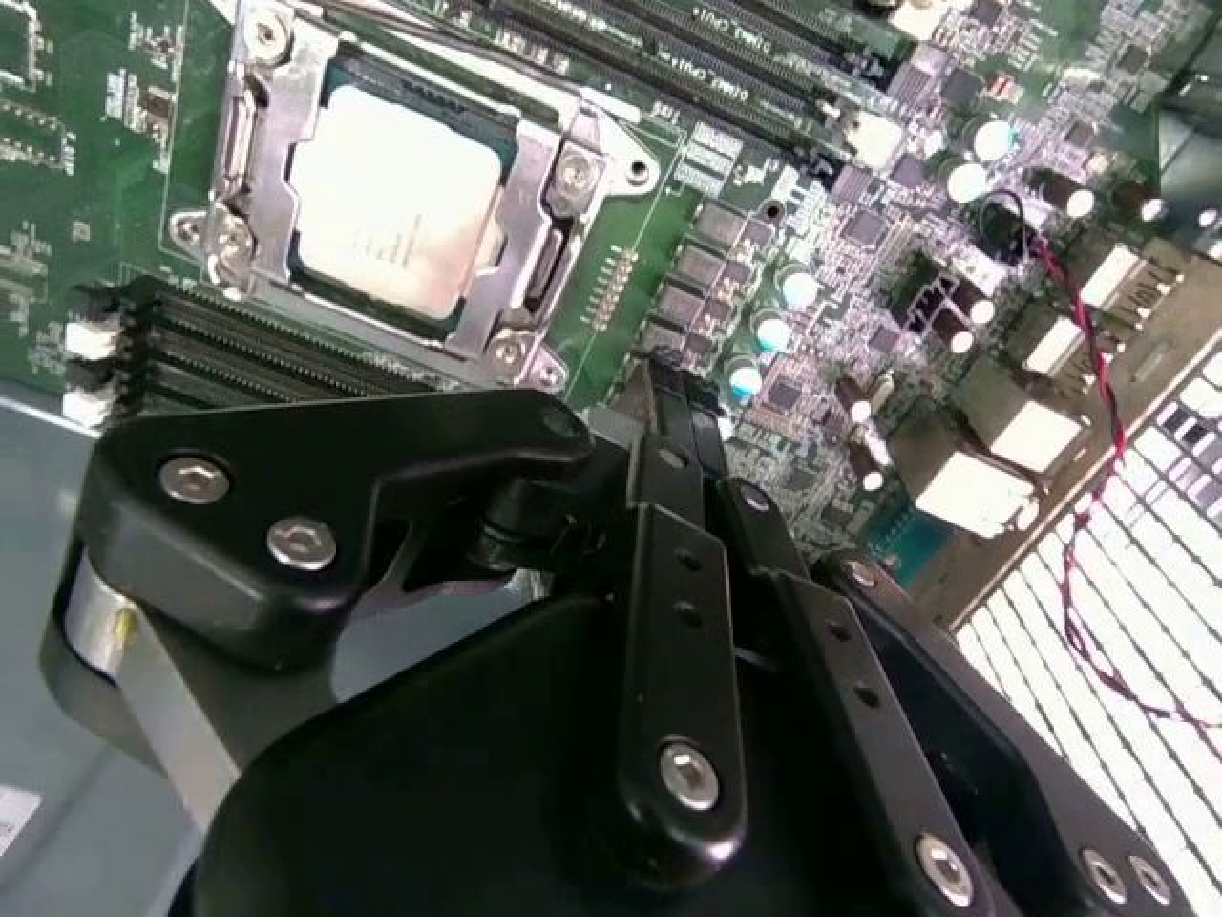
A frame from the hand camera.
(1) Is the width of the cpu under 11 cm? Write 1 for yes and 0 for no.
Solution: 1
(2) Relative to the cpu seen at (400, 203), where is the metal-framed socket seen at (571, 174) along the camera's left/right, up/down and forward/back axes?
Solution: 3.8 cm to the right, 0.6 cm up, 0.2 cm back
